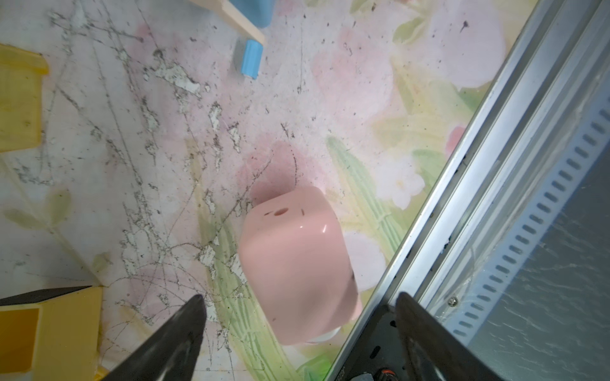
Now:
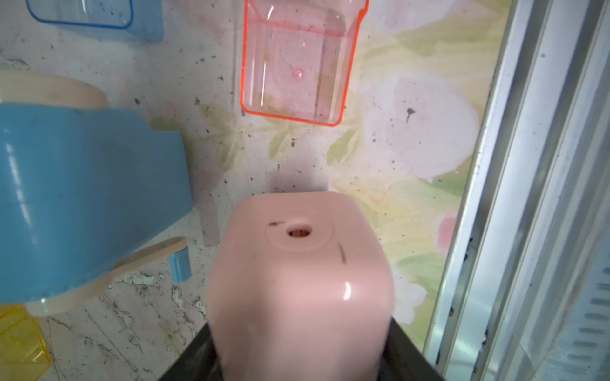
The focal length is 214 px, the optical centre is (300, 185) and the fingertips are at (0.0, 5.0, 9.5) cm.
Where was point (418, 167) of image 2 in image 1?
[454, 74]
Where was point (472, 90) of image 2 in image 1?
[509, 27]
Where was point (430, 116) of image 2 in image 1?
[476, 35]
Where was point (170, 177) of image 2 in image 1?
out of view
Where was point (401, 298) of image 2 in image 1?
[405, 185]
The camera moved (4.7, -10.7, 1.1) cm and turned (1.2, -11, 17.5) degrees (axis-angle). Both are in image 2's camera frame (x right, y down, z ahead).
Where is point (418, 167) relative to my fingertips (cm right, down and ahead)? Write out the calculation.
In image 1: (454, 74)
Lens distortion: small
Without the rotation = (454, 74) rotated by (-1.2, 11, -17.5) degrees = (474, 9)
Parallax in y = 9 − 167 = -158 px
Pixels from centre = 9 − 185 = -176 px
Depth = (focal length × move down − pixels from centre × move ahead) ÷ parallax = (214 × (-10.7) − (-176) × 1.1) ÷ (-158) = (-2289.8 − (-193.6)) ÷ (-158) = -2096.2 ÷ (-158) = 13.3 cm
Right of the camera = (x − centre x) × depth ÷ focal length = (418 − 300) × 13.3 ÷ 214 = 7.3 cm
Down from the camera = (y − centre y) × depth ÷ focal length = (167 − 185) × 13.3 ÷ 214 = -1.1 cm
Offset = (right, down, depth) − fingertips = (7.3, -1.1, 13.3) − (0.0, 5.0, 9.5) = (7.3, -6.1, 3.8) cm
Between the fingers? no
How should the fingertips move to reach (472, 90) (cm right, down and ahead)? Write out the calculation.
In image 1: (509, 27)
Lens distortion: small
Without the rotation = (509, 27) rotated by (-1.2, 11, -17.5) degrees = (526, -72)
Parallax in y = -72 − 90 = -162 px
Pixels from centre = -72 − 185 = -257 px
Depth = (focal length × move down − pixels from centre × move ahead) ÷ parallax = (214 × (-10.7) − (-257) × 1.1) ÷ (-162) = (-2289.8 − (-282.7)) ÷ (-162) = -2007.1 ÷ (-162) = 12.4 cm
Right of the camera ≈ 10.0 cm
Down from the camera ≈ -5.2 cm
Offset = (right, down, depth) − fingertips = (10.0, -5.2, 12.4) − (0.0, 5.0, 9.5) = (10.0, -10.2, 2.9) cm
Between the fingers? no
